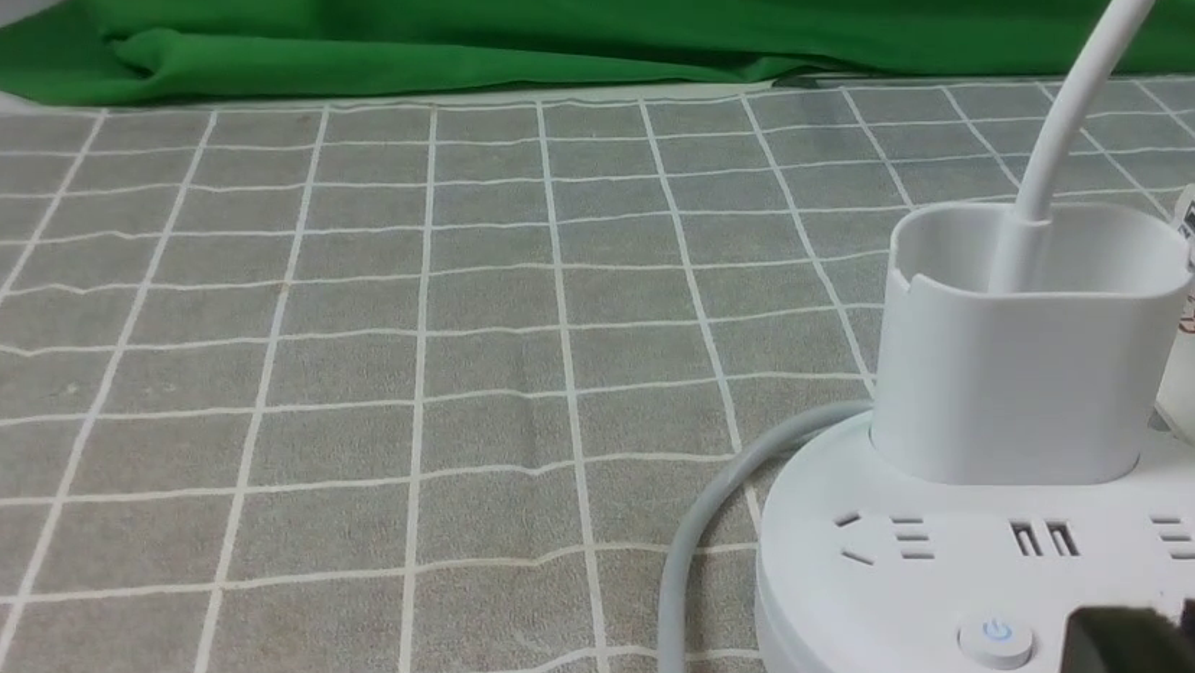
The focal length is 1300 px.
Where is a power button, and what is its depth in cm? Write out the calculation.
Location: (995, 640)
Edges: (960, 627), (1030, 656)
Size in the image = √((1030 − 960)² + (656 − 627)²) = 76 px
Physical size ≈ 1.6 cm
Distance from the camera = focal length × physical size ÷ size in the image = 1300 × 1.6 ÷ 76 = 27.4 cm
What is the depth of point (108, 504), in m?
0.361
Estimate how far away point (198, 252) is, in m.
0.481
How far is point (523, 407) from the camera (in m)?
0.402
